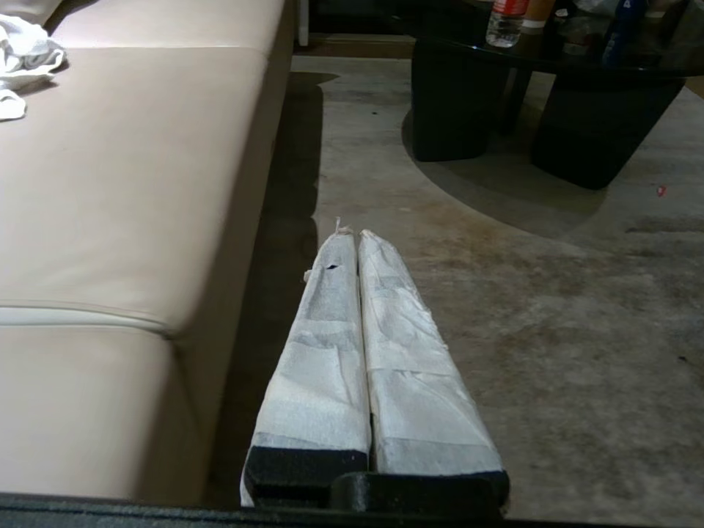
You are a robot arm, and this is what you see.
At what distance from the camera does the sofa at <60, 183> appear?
542 millimeters.

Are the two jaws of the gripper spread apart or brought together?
Brought together

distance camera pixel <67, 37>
969 millimeters.

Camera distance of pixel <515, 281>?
1118 millimeters.

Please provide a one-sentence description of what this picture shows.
A gripper with two pale, tape-wrapped fingers extends over a mottled grey-brown floor covering, with a beige sofa on the left and a dark table holding a bottle and other items at the upper right.

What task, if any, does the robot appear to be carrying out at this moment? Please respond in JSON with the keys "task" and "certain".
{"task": "no specific task is evident; the gripper is not visibly handling any object", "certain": false}

